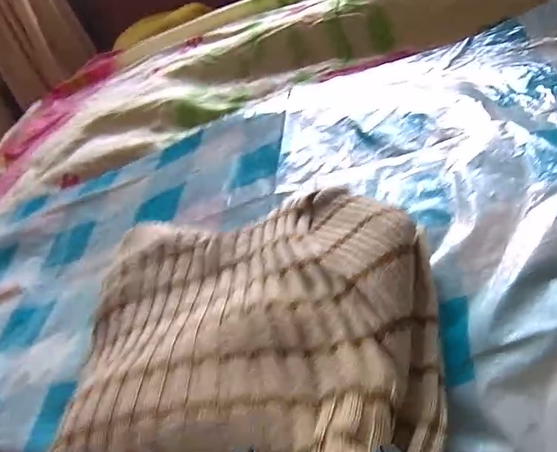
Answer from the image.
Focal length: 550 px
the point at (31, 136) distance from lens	108.1 cm
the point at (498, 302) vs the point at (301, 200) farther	The point at (301, 200)
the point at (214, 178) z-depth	46.5 cm
